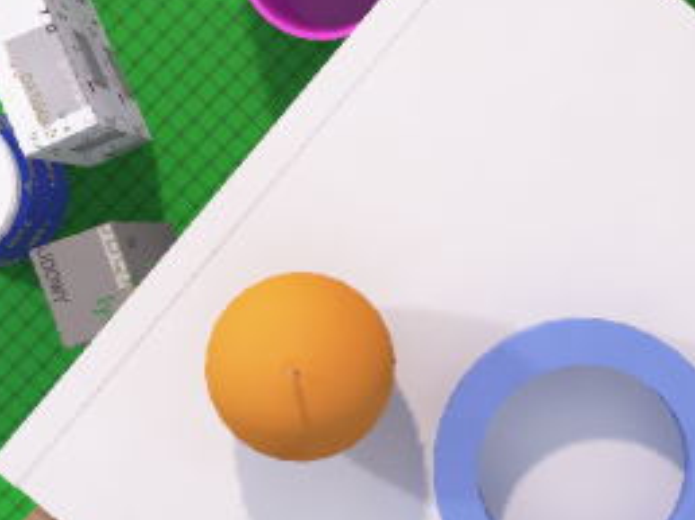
Check if the spot at column 289, row 92 is closer to camera than the box located at column 98, row 273. True or false? false
Give me the depth of the spot at column 222, row 122. Give it in cm. 114.5
60 cm — is the spot at column 642, row 52 closer than that to the camera? True or false? false
